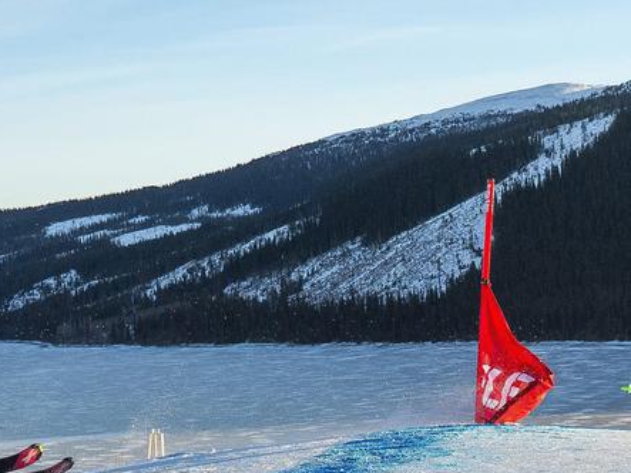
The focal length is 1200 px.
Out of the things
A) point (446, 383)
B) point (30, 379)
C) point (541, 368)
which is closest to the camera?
point (541, 368)

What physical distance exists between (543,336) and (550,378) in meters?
53.3

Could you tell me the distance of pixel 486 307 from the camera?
18958 millimetres

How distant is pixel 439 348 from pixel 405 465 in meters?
57.4

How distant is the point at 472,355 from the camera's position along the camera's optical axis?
5918cm

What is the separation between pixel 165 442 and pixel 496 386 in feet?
32.1

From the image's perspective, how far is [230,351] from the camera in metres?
74.8

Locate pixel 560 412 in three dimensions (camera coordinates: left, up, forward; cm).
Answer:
(-575, -412, 2818)

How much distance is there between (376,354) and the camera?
63.2 meters

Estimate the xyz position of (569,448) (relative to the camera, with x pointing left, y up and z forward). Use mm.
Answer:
(-2147, -1784, 10173)

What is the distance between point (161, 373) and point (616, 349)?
68.6ft

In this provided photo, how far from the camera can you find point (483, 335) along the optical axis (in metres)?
19.3

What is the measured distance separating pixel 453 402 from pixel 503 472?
2544 cm

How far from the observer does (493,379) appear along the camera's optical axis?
19.2 metres

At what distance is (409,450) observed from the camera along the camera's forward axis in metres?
10.3

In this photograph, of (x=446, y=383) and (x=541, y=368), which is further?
(x=446, y=383)

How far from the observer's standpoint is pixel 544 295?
78760 mm

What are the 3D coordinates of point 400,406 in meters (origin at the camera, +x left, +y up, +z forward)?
(-2.32, -4.59, 32.61)

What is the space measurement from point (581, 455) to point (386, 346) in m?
61.4

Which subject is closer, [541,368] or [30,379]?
[541,368]

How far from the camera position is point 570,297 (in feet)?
253

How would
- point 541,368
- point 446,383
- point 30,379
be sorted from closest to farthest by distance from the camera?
1. point 541,368
2. point 446,383
3. point 30,379
